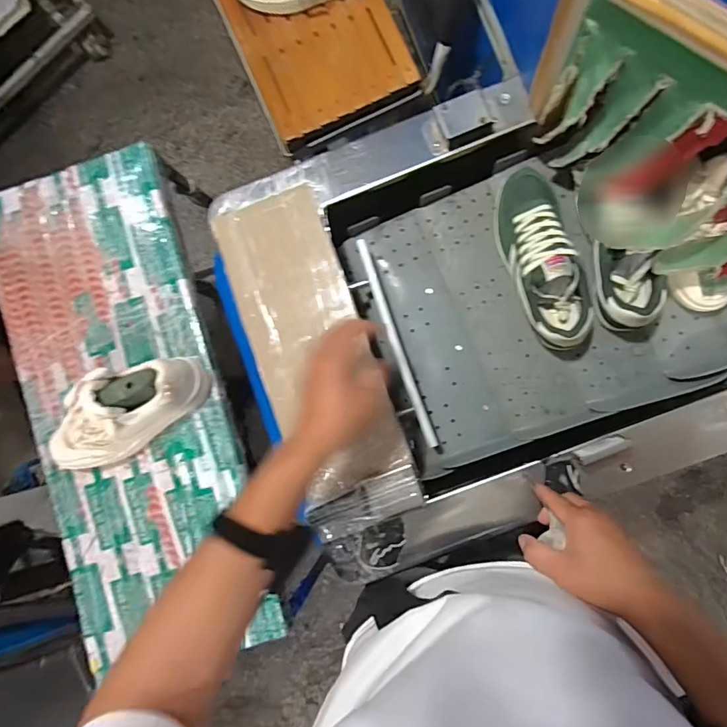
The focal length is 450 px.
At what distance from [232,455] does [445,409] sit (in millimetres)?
350

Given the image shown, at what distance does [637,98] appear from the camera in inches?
17.42

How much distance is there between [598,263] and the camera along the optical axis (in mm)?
567

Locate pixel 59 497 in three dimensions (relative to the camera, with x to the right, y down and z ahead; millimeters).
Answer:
(-481, 215, 804)

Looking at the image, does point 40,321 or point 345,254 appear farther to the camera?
point 40,321

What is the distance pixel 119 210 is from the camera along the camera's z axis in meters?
0.798

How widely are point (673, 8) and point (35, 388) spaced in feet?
3.263

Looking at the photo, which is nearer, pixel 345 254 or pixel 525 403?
pixel 525 403

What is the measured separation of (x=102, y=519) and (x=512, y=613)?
0.693 meters

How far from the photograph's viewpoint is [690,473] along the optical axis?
1.217m

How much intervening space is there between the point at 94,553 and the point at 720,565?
153.0 centimetres

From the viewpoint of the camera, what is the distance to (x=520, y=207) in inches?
24.14

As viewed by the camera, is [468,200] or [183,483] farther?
[183,483]

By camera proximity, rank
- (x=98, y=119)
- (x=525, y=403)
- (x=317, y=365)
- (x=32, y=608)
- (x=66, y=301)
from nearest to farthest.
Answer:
1. (x=317, y=365)
2. (x=525, y=403)
3. (x=66, y=301)
4. (x=32, y=608)
5. (x=98, y=119)

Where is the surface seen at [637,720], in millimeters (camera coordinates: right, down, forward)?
(202, 261, 316)

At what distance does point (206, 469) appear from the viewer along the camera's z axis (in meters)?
0.768

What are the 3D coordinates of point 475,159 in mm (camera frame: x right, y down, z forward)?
(172, -307, 655)

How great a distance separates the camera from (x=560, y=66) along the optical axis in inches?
19.42

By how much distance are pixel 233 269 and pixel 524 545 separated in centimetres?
53.4

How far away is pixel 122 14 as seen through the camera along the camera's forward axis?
1516 mm

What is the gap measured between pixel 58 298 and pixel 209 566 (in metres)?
0.620

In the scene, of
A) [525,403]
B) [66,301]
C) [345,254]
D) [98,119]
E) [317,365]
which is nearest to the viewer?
[317,365]

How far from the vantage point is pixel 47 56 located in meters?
1.450
